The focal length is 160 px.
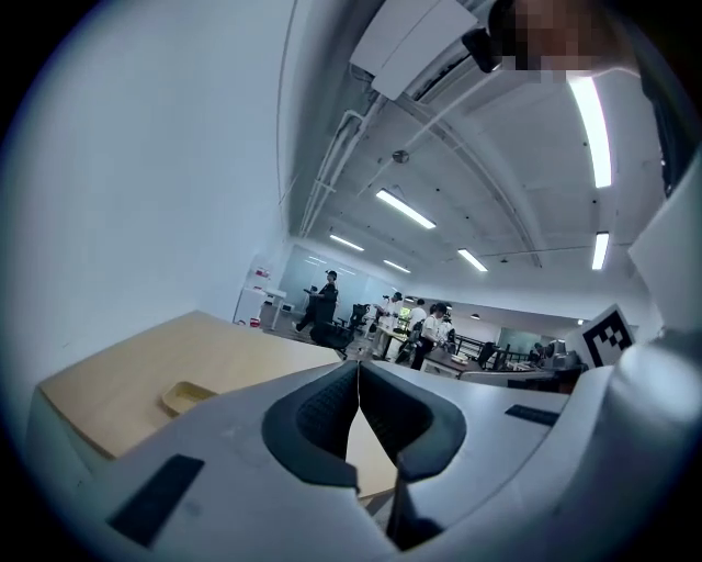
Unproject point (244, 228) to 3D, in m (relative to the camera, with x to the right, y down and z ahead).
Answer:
(-0.905, -0.434, 1.201)

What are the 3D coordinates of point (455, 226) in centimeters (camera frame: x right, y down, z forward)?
(233.9, -123.2, 330.5)

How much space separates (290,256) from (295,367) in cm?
424.8

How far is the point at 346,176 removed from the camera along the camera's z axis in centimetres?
308.5

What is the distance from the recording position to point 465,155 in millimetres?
1523

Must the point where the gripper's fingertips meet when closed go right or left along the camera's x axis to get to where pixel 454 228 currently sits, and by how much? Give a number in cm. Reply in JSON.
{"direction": "right", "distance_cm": 236.4}

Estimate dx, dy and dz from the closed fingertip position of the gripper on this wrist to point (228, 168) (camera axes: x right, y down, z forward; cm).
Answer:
(-62.0, -60.9, 49.8)

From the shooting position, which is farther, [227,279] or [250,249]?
[250,249]

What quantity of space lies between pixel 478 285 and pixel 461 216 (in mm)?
2246

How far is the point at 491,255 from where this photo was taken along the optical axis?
133.72 inches

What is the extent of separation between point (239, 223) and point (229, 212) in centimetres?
23.2

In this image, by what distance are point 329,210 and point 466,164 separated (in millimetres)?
3833

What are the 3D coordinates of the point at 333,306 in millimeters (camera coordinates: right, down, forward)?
(-312, 435, 2727)

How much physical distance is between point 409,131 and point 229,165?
220.8 cm

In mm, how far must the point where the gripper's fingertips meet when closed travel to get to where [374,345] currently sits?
3823

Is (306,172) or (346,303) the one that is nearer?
(306,172)

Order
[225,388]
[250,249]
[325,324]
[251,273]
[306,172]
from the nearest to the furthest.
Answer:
[225,388]
[250,249]
[251,273]
[325,324]
[306,172]

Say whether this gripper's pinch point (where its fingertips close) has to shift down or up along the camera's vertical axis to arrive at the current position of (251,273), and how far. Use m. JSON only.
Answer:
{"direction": "up", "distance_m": 0.139}

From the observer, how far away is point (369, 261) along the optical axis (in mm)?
4920

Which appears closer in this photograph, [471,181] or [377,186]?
[471,181]

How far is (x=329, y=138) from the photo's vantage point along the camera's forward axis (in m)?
2.04

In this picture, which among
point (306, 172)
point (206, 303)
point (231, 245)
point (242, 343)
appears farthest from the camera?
point (306, 172)

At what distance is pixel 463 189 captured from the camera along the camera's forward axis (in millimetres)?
2243

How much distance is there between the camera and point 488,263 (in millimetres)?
3886

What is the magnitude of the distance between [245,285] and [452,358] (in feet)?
9.36

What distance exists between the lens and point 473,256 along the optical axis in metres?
2.88

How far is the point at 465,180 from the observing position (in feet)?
6.72
